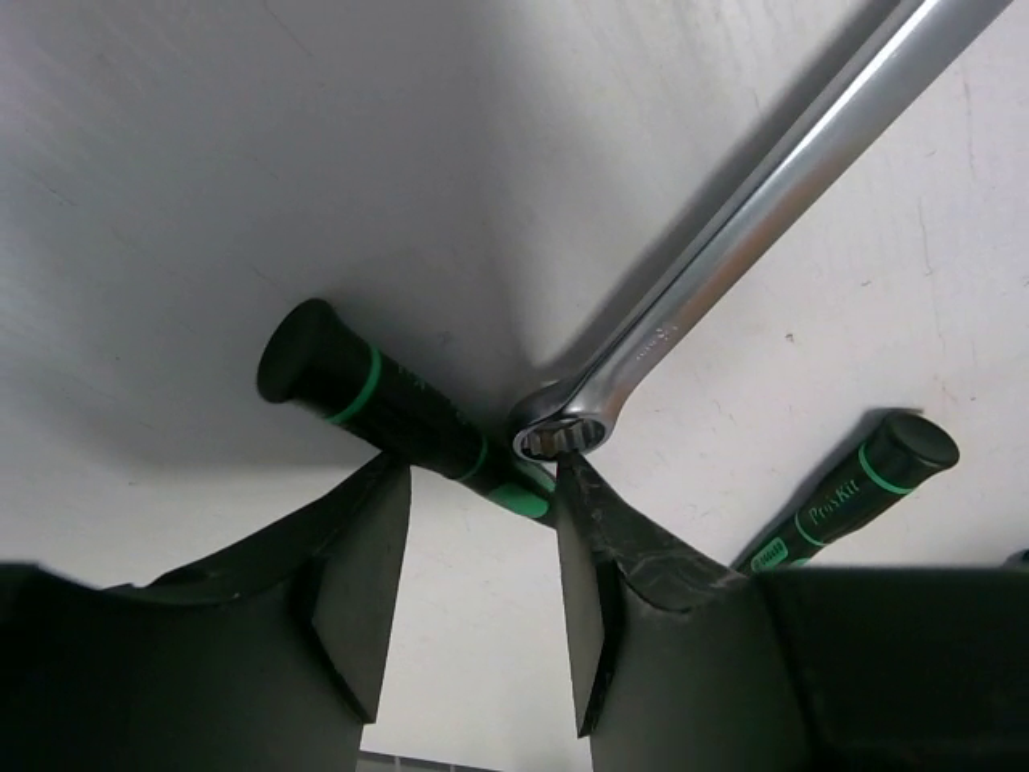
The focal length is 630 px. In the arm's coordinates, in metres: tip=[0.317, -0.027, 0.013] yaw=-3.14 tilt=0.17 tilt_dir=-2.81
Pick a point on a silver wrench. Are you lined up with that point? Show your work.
Silver wrench: at (573, 414)
Where the gripper would land: (479, 463)
Gap right in the picture ≈ 0.019 m
Gap up in the picture ≈ 0.021 m
Picture right, in the arm's axes = (cos(yaw), sin(yaw)) = (cos(-3.14), sin(-3.14)) = (-1.000, -0.002)
Picture up, in the arm's axes = (-sin(yaw), cos(yaw)) = (0.002, -1.000)
Move = gap right × picture right + gap up × picture up = 0.019 × (-1.000, -0.002) + 0.021 × (0.002, -1.000) = (-0.019, -0.021) m
Goal = tip + move = (0.317, -0.027) + (-0.019, -0.021) = (0.298, -0.048) m
Length of the move = √((-0.019)² + (-0.021)²) = 0.028 m
Lined up (within 0.02 m)? 0.028 ≥ 0.02, so no
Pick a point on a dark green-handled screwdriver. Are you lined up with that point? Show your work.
Dark green-handled screwdriver: at (319, 365)
Where the gripper would land: (479, 463)
Gap right in the picture ≈ -0.026 m
Gap up in the picture ≈ 0.051 m
Picture right, in the arm's axes = (cos(yaw), sin(yaw)) = (cos(-3.14), sin(-3.14)) = (-1.000, -0.002)
Picture up, in the arm's axes = (-sin(yaw), cos(yaw)) = (0.002, -1.000)
Move = gap right × picture right + gap up × picture up = -0.026 × (-1.000, -0.002) + 0.051 × (0.002, -1.000) = (0.026, -0.051) m
Goal = tip + move = (0.317, -0.027) + (0.026, -0.051) = (0.343, -0.078) m
Length of the move = √(0.026² + (-0.051)²) = 0.057 m
Lined up (within 0.02 m)? 0.057 ≥ 0.02, so no
